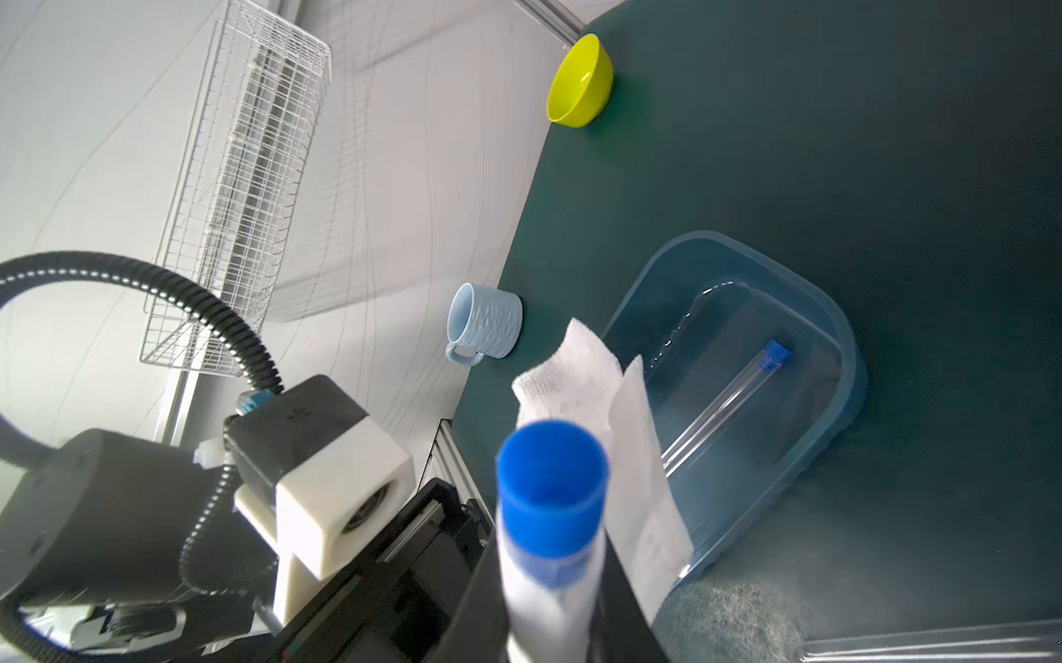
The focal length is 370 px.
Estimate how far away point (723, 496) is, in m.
0.273
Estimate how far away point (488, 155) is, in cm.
64.7
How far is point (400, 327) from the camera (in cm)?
64.9
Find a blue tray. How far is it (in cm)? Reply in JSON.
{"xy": [713, 300], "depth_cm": 31.7}
